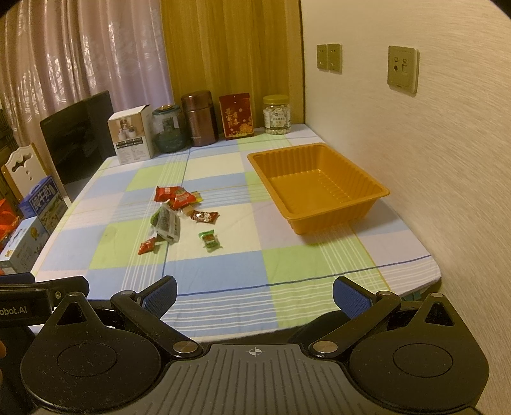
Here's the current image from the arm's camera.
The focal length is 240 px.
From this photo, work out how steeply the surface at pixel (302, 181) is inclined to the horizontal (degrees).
1
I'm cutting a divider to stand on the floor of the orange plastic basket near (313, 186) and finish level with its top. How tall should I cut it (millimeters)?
65
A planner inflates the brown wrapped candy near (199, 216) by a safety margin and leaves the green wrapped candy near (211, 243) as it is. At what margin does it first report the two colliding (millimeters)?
39
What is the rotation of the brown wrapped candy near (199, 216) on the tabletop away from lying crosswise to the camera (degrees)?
5
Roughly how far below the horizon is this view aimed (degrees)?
36
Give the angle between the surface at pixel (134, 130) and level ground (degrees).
89
